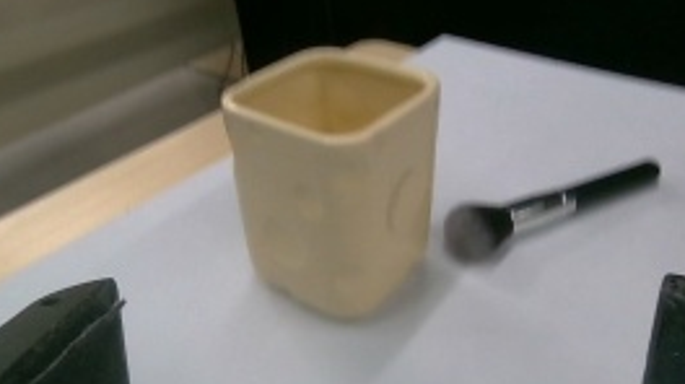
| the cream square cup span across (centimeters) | 10 |
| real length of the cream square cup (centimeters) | 14 |
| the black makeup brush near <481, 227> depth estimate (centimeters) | 31 |
